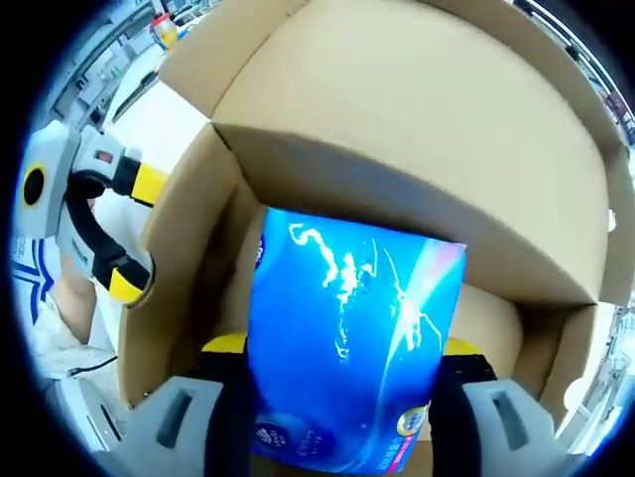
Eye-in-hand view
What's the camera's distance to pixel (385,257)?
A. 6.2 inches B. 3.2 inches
B
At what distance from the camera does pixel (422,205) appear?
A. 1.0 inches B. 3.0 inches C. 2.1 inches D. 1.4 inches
B
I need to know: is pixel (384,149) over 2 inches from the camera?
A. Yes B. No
A
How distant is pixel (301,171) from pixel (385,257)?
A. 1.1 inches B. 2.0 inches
B
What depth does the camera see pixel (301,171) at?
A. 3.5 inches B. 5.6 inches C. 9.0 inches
A
